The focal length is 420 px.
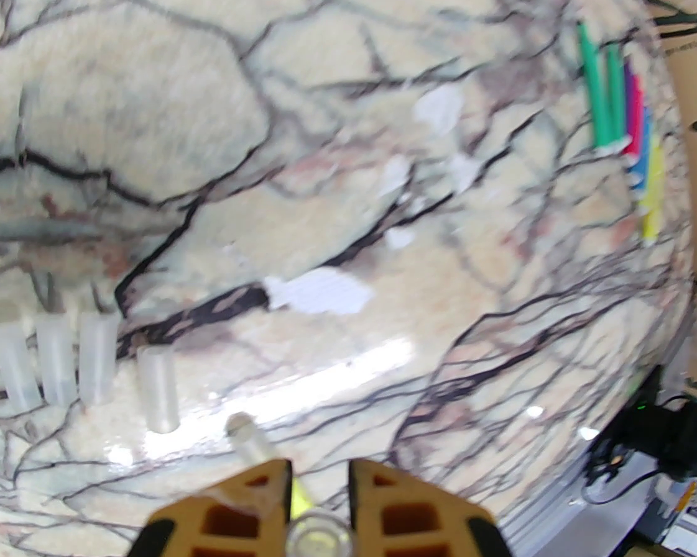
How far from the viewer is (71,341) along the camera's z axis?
5.40 inches

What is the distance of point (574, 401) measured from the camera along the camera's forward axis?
311 millimetres

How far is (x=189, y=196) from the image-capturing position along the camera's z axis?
0.15m

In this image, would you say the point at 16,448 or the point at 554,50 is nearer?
the point at 16,448

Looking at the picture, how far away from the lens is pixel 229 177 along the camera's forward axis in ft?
0.52

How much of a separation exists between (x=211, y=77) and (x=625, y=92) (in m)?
0.36

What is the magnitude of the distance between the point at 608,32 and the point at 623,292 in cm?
26.1

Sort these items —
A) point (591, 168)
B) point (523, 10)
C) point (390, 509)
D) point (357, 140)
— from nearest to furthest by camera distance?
point (390, 509)
point (357, 140)
point (523, 10)
point (591, 168)

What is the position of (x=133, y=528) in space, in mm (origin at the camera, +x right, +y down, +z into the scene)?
(-105, 128, 157)

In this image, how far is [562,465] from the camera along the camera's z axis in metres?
0.33

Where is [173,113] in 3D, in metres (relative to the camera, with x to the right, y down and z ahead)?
(-0.069, -0.066, 0.145)

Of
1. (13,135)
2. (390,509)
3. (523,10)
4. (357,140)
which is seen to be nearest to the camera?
(390,509)

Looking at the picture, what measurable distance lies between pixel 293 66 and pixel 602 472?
495 millimetres

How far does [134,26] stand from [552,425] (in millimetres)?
385

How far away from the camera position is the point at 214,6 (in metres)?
0.14

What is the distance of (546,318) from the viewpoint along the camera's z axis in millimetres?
267

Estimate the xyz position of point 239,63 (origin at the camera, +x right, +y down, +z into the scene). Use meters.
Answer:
(-0.044, -0.090, 0.153)

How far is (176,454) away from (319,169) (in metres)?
0.14

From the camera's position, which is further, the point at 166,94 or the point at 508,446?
the point at 508,446

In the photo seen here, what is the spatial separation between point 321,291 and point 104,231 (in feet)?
0.32

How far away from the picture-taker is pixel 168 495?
0.16 meters

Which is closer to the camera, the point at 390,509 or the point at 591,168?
the point at 390,509

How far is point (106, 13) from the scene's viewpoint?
122mm
